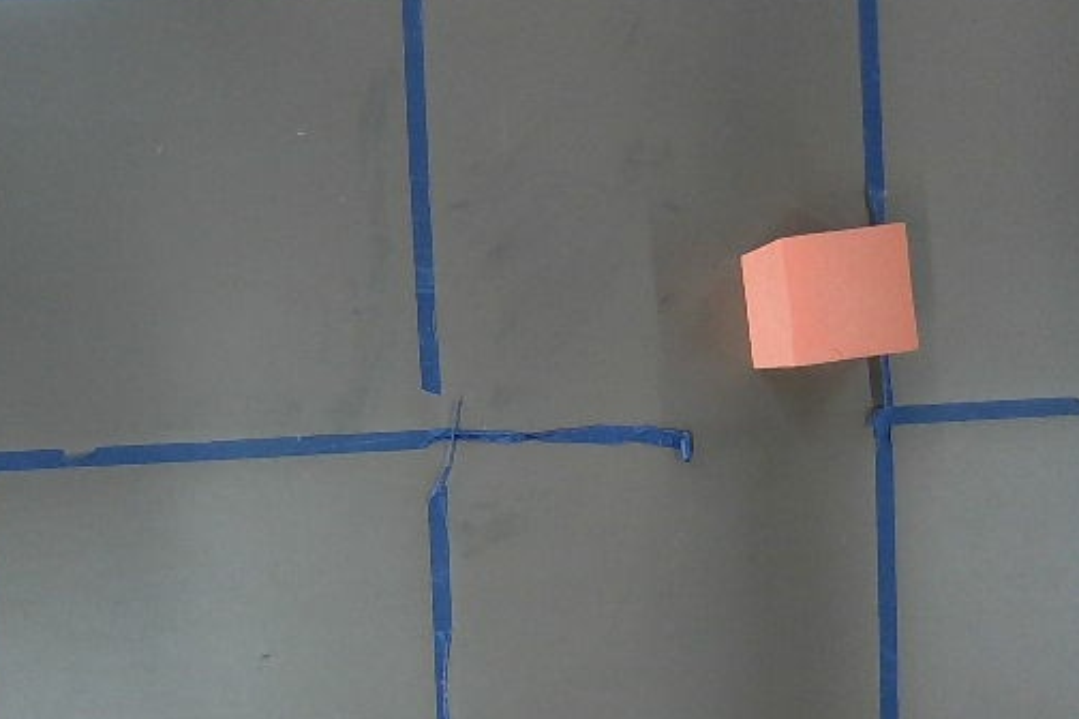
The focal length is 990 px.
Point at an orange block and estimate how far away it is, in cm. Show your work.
Position in the image: (831, 296)
Edge pixels: (746, 308), (911, 287)
Apparent size = √((911 - 746)² + (308 - 287)²) = 166 px
True size ≈ 7.9 cm
Depth = focal length × true size / apparent size = 990 × 7.9 / 166 = 47.1 cm
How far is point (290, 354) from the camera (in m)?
0.509
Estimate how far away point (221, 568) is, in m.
0.514
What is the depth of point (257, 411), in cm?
51.0
